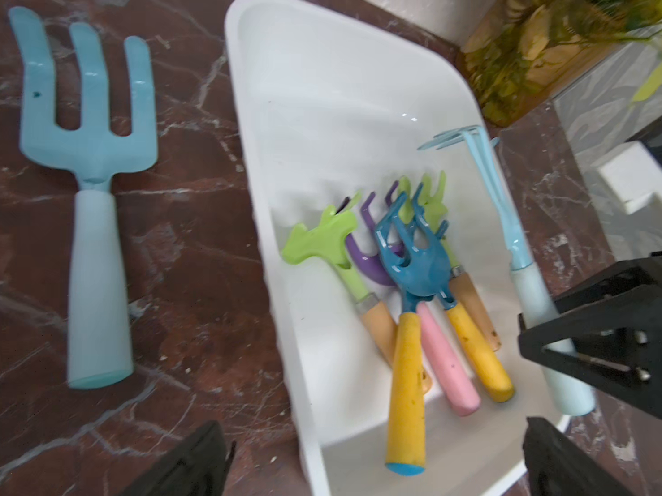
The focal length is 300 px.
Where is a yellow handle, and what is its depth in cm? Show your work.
Pixel: (493, 376)
Edge pixels: (452, 308), (507, 399)
Size in pixels = √((507 - 452)² + (399 - 308)²) = 106 px
Physical size ≈ 9.9 cm
Depth = focal length × physical size / size in pixels = 300 × 9.9 / 106 = 28.0 cm
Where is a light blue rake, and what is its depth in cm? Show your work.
Pixel: (86, 150)
Edge pixels: (79, 22), (108, 384)
Size in pixels = √((108 - 79)² + (384 - 22)²) = 363 px
Physical size ≈ 20.5 cm
Depth = focal length × physical size / size in pixels = 300 × 20.5 / 363 = 16.9 cm
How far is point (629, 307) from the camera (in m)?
0.16
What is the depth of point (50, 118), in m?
0.18
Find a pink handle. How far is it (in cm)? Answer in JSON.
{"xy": [448, 369], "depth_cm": 26.4}
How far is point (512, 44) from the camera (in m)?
0.41
